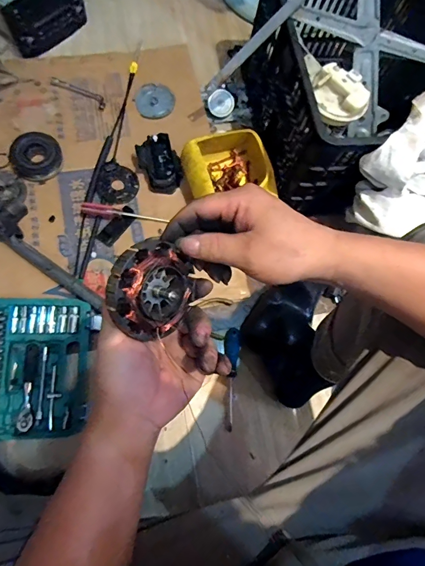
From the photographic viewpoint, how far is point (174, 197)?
857 mm

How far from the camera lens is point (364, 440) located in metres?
0.377

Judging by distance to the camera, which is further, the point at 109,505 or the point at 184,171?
the point at 184,171

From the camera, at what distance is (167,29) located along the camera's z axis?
1067mm

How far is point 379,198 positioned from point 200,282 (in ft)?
1.740

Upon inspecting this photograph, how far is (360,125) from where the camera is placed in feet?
2.645

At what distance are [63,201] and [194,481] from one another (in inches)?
25.41

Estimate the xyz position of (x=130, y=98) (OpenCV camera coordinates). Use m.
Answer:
(-0.203, -0.458, 0.927)

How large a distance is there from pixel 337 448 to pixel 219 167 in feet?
2.238

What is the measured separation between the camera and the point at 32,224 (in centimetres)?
80.8

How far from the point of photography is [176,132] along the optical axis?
922mm

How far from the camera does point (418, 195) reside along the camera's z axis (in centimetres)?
72.0

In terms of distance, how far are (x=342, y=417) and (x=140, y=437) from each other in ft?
0.715

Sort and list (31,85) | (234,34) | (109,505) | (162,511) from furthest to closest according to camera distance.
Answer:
(234,34), (31,85), (162,511), (109,505)

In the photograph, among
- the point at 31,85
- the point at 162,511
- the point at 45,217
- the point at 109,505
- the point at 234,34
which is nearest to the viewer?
the point at 109,505

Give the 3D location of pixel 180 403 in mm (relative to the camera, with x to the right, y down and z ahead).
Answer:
(-26, 98, 305)

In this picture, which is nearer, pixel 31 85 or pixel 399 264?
pixel 399 264

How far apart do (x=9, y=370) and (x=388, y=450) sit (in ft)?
2.121

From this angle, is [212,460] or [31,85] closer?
[212,460]

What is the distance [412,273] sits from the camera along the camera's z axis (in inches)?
11.28

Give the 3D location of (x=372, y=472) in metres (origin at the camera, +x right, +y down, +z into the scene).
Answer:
(0.159, 0.189, 0.371)

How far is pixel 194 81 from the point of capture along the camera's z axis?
979 millimetres

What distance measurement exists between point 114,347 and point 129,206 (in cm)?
60.2
